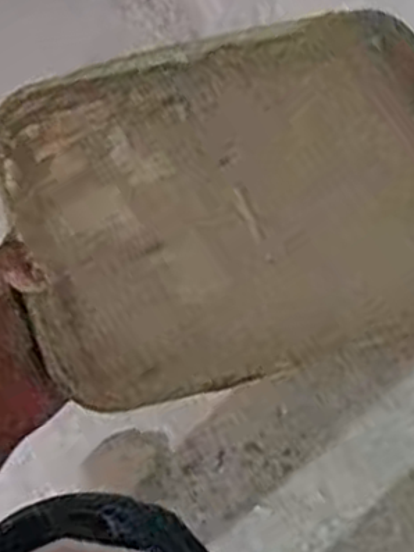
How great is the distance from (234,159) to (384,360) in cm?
85.4

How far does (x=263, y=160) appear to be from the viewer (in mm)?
597

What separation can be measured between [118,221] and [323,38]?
0.163 m

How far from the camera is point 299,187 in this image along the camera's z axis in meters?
0.599

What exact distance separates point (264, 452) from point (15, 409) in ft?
3.042

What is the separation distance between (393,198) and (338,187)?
3.3cm

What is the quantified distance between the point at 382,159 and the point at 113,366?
20.4 cm

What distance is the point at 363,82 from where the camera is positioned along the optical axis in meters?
0.586

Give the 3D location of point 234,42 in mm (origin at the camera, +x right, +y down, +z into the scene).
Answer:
(16, -137, 568)

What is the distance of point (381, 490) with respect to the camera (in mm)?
1428

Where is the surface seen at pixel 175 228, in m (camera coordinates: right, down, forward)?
(-0.019, -0.029, 0.585)

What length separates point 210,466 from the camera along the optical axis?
4.589ft

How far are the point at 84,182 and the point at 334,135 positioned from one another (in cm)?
15.4

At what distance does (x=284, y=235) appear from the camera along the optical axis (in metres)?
0.588

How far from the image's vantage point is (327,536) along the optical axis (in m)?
1.408

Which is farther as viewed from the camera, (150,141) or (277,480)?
(277,480)

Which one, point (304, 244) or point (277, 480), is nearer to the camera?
point (304, 244)

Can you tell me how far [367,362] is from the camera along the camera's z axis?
139.3 cm

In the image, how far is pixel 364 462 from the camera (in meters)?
1.419

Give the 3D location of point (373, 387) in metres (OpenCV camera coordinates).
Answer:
(0.232, 0.155, 1.402)
